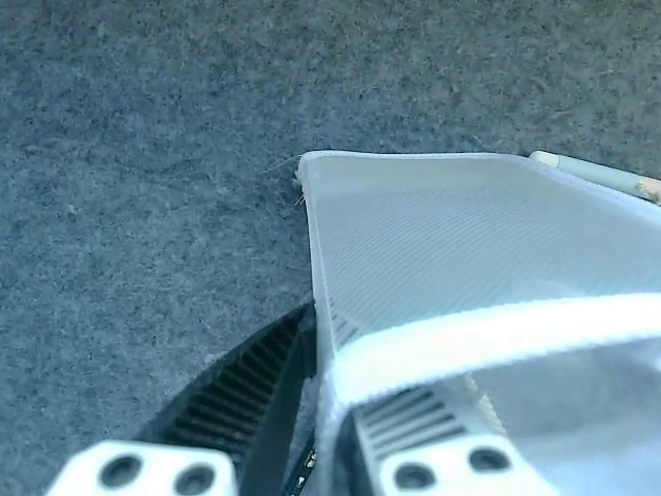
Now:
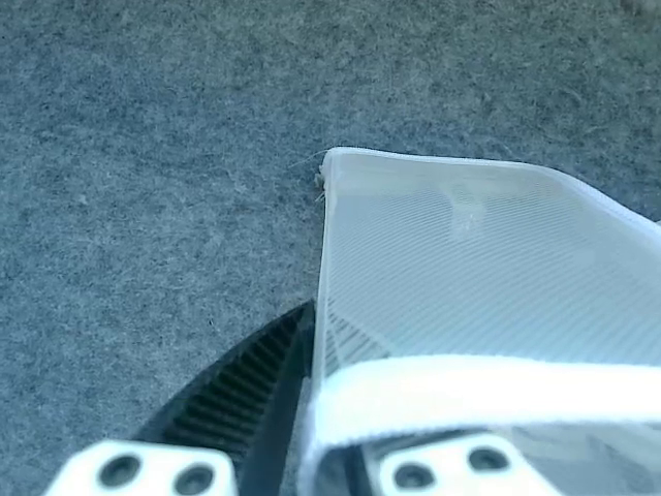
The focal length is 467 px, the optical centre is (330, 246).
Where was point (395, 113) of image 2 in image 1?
[366, 109]
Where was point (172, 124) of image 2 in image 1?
[153, 132]
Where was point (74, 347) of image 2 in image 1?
[72, 351]
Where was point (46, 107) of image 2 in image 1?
[31, 122]
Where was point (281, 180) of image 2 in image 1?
[260, 180]
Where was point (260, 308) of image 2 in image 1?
[247, 304]
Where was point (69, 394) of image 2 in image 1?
[70, 395]
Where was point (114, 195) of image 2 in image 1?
[100, 203]
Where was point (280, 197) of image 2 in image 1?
[260, 197]
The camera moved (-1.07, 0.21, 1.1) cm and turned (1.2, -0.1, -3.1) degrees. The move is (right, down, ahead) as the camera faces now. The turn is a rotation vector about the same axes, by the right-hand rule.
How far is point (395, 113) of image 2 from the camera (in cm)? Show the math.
Same point in image 1: (366, 109)
Lens distortion: small
Without the rotation = (366, 109) rotated by (-1.2, 0.1, 3.1) degrees = (374, 122)
Shift in x = 374 - 395 = -21 px
Pixels from centre = 374 - 330 = 44 px
Depth = (focal length * move right - pixels from centre * move ahead) / shift = (467 * (-1.07) - 44 * 1.1) / (-21) = (-499.69 - 48.4) / (-21) = -548.09 / (-21) = 26.1 cm
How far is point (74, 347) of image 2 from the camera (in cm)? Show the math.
Same point in image 1: (72, 351)
Lens distortion: small
Without the rotation = (72, 351) rotated by (-1.2, 0.1, 3.1) degrees = (66, 347)
Shift in x = 66 - 74 = -8 px, too small to triangulate
Depth by eye ~ 25.8 cm
